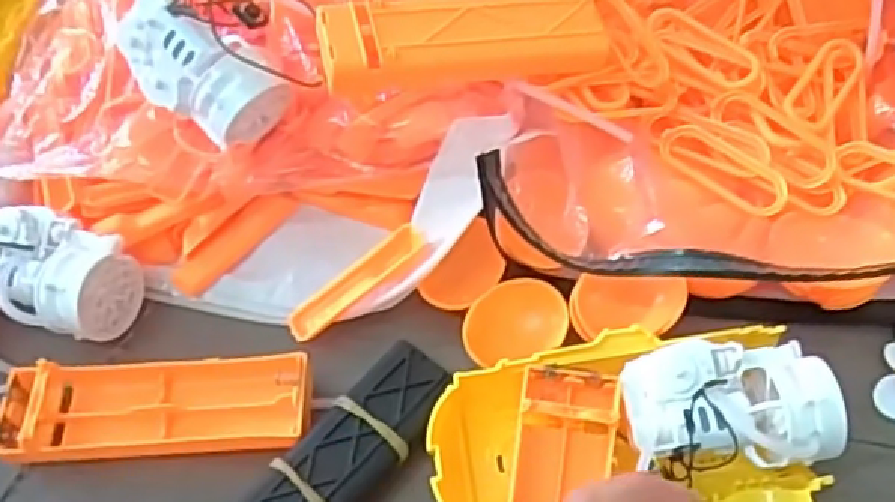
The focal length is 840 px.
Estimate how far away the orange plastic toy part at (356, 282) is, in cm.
33.7
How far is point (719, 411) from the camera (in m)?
0.274
